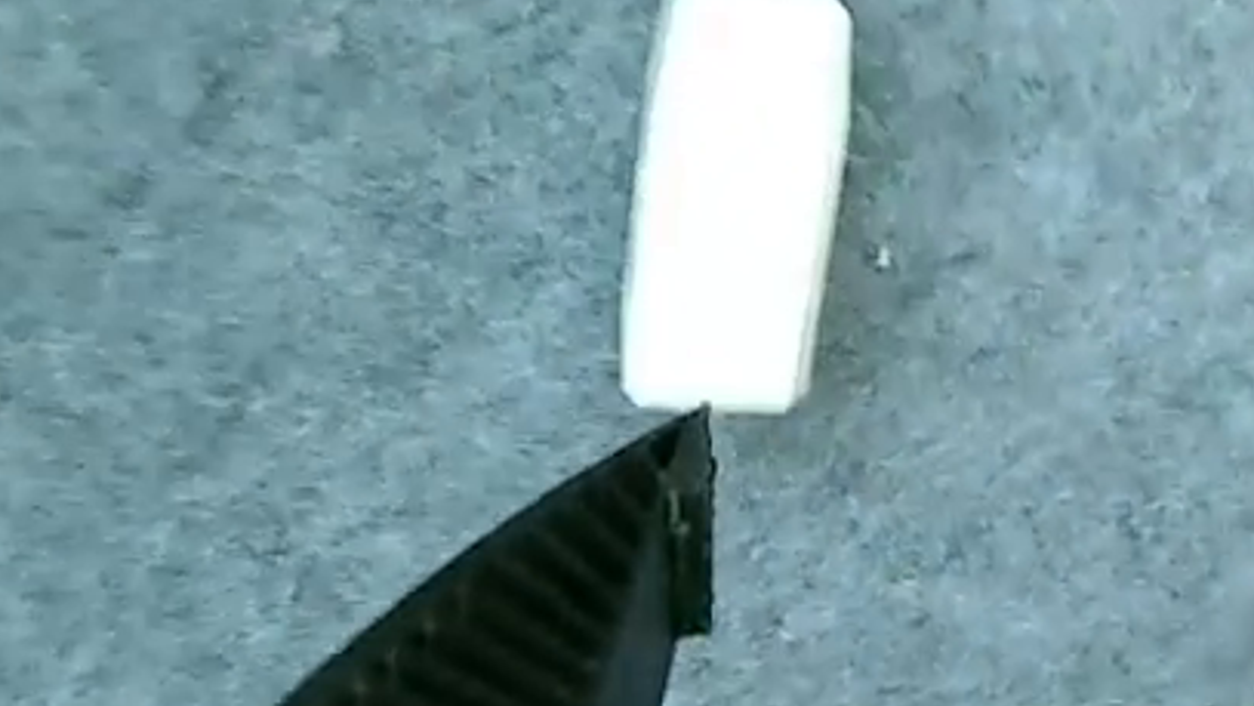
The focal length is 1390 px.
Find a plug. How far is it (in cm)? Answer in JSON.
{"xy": [741, 158], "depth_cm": 14.8}
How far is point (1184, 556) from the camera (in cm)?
21.4
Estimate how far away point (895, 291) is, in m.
0.19
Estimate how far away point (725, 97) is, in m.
0.15
